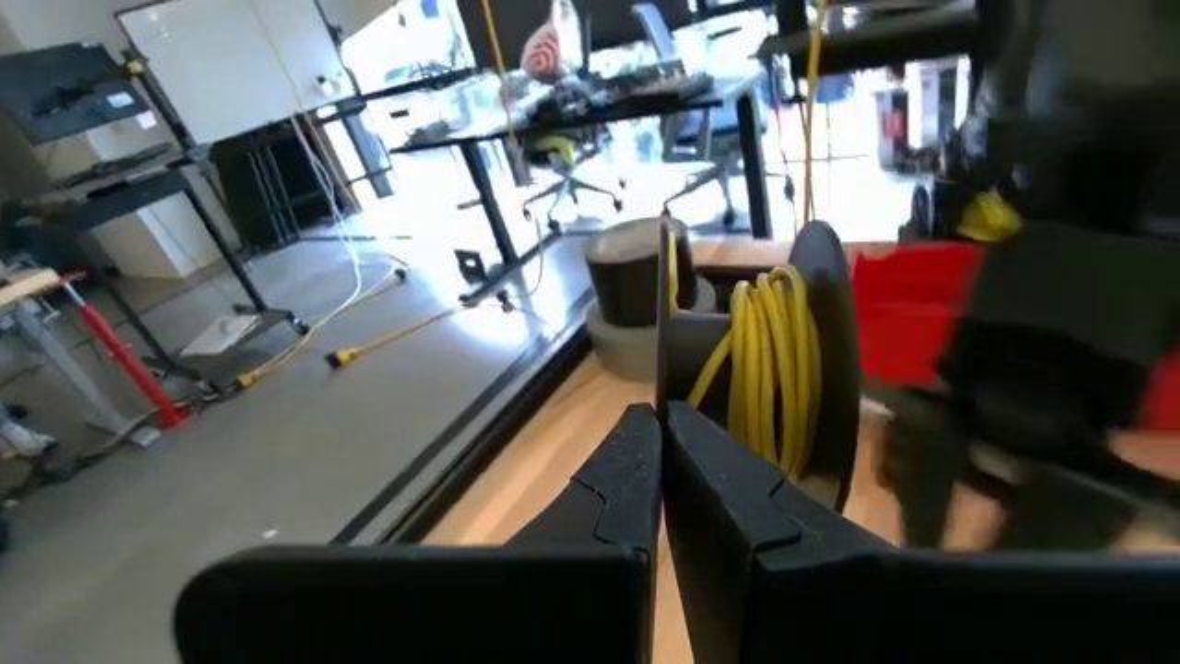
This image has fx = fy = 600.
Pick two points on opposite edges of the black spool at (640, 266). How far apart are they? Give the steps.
True size: about 11.3 cm
Edge pixels: (632, 222), (651, 326)
Size in the image = sqrt((651 - 632)^2 + (326 - 222)^2) = 106 px
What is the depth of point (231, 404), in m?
2.73
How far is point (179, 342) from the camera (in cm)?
329.7
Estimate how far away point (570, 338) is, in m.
0.67
